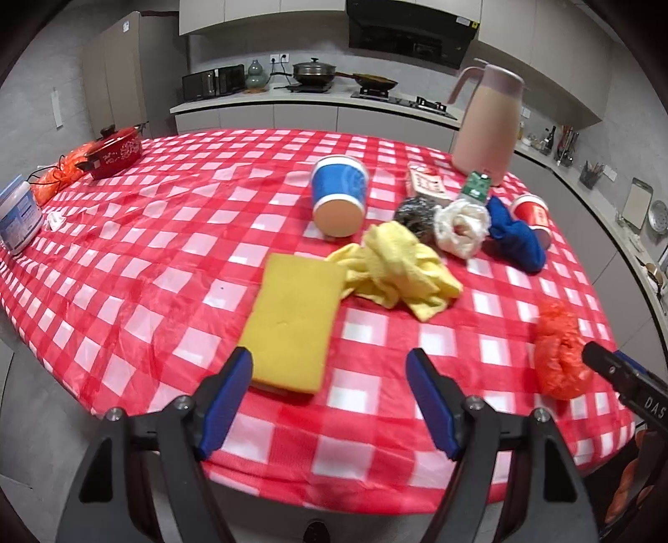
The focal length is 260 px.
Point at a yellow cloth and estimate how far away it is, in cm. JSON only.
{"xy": [393, 268], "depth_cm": 19.6}
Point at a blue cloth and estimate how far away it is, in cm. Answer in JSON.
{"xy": [518, 244], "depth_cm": 25.1}
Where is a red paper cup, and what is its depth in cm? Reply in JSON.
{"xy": [527, 208], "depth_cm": 28.3}
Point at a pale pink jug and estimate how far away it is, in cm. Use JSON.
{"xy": [485, 142], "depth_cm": 36.9}
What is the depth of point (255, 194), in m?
0.334
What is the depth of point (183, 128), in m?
1.579
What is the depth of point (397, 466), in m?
0.129
